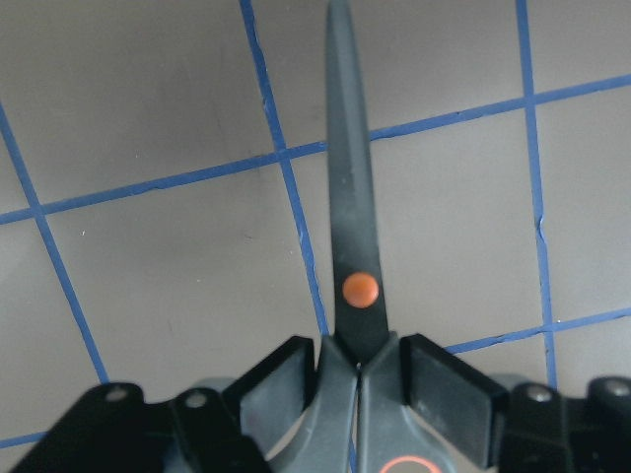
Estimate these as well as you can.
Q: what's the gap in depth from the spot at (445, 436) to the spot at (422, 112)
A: 0.305 m
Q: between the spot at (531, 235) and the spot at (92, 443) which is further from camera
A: the spot at (531, 235)
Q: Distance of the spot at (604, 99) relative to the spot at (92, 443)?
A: 0.491 m
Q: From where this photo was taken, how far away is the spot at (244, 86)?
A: 0.414 m
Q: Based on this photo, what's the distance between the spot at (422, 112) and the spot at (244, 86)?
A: 0.165 m
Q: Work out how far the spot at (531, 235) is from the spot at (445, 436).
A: 0.387 m
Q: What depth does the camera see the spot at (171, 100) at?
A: 0.414 m
